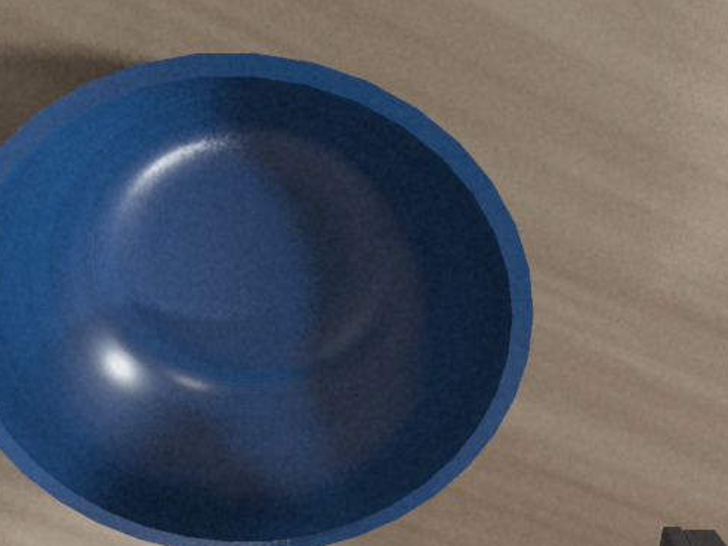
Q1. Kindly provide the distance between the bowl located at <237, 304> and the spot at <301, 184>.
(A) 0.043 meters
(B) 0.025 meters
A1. B

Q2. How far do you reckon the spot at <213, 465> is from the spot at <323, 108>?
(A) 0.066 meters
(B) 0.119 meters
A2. A

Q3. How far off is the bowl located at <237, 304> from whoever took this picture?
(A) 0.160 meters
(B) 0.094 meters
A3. A

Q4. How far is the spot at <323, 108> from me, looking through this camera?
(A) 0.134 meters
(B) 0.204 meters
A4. A

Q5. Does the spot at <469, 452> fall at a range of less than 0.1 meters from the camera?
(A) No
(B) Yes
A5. A

